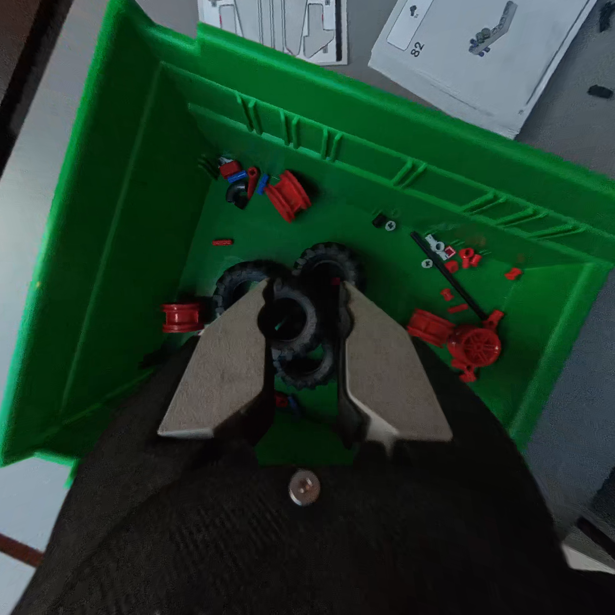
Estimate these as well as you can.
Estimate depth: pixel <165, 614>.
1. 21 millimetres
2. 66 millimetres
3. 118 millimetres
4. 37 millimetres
4
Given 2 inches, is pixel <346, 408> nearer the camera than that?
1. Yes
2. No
2
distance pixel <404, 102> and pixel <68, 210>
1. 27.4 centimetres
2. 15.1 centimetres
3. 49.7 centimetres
2
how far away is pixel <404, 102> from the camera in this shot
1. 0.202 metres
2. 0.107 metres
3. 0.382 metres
2
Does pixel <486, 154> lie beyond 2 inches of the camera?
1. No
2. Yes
2
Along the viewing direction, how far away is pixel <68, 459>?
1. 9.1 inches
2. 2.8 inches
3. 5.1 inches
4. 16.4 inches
3
